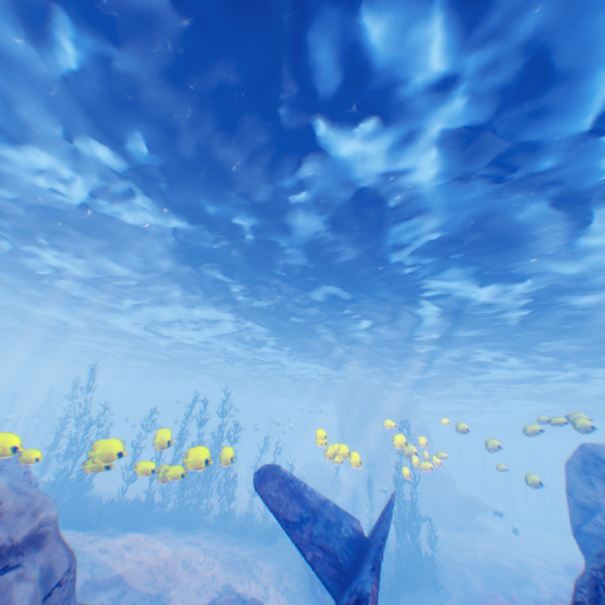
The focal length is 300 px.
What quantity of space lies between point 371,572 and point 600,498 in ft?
32.5

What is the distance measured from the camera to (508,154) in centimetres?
821

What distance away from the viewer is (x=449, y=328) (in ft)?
61.5

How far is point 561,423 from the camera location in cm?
1033

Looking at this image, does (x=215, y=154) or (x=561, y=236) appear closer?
(x=215, y=154)

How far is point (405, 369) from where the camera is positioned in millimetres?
27953

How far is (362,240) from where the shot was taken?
1222cm

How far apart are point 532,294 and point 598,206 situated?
572 cm

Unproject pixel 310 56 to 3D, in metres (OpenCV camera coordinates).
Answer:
(0.18, -5.49, 6.74)

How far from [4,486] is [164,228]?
10684 mm

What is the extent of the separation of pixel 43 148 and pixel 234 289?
390 inches

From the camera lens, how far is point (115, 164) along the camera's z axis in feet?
33.7

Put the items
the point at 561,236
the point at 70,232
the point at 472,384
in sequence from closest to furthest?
the point at 561,236, the point at 70,232, the point at 472,384

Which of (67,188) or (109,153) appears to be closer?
(109,153)

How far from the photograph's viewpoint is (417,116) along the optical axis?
25.0ft

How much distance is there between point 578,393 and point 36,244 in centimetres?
4290

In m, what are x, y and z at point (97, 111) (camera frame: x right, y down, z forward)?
(-5.80, -5.43, 8.58)

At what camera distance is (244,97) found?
7.73 meters

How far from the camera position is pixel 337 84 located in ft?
23.6

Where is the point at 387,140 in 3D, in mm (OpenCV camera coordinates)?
(2316, -4438, 8281)

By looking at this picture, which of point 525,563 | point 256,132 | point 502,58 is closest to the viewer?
point 502,58

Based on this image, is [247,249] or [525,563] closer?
[247,249]

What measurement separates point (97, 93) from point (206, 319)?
53.0ft
